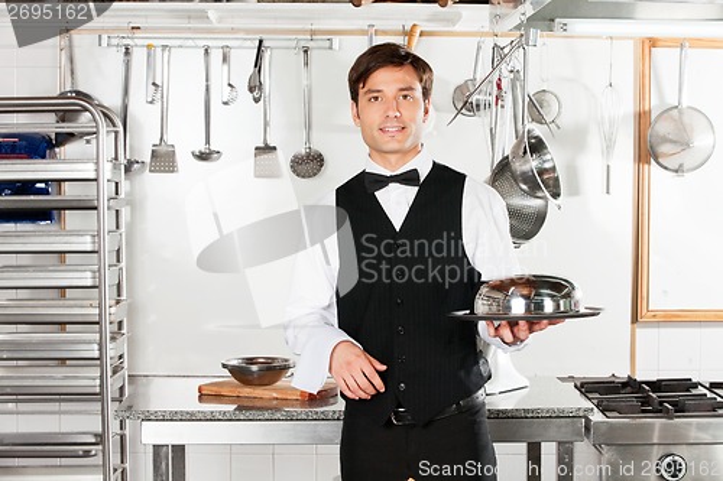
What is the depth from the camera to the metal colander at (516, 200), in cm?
336.5
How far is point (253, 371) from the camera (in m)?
2.832
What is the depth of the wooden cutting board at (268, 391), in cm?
281.1
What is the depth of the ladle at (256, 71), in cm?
368.4
